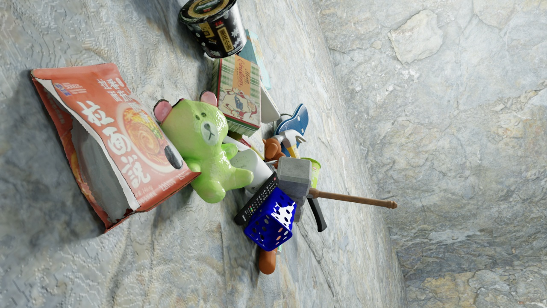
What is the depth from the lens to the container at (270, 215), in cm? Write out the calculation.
Opposite edges: (293, 201), (257, 244)
Physical size across the view: about 13.2 cm
Apparent size = sqrt((293 - 257)^2 + (244 - 201)^2) = 56 px
Focal length: about 390 px
Depth = focal length * physical size / apparent size = 390 * 13.2 / 56 = 91.9 cm
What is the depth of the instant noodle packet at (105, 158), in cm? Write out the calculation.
Opposite edges: (72, 66), (154, 207)
Physical size across the view: about 23.0 cm
Apparent size = sqrt((154 - 72)^2 + (207 - 66)^2) = 163 px
Depth = focal length * physical size / apparent size = 390 * 23.0 / 163 = 55.0 cm
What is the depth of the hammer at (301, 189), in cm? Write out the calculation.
Opposite edges: (281, 157), (391, 209)
Physical size across the view: about 31.1 cm
Apparent size = sqrt((391 - 281)^2 + (209 - 157)^2) = 122 px
Depth = focal length * physical size / apparent size = 390 * 31.1 / 122 = 99.4 cm
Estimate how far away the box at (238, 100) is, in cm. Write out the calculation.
Opposite edges: (234, 54), (236, 133)
Physical size across the view: about 18.2 cm
Apparent size = sqrt((236 - 234)^2 + (133 - 54)^2) = 79 px
Depth = focal length * physical size / apparent size = 390 * 18.2 / 79 = 89.8 cm
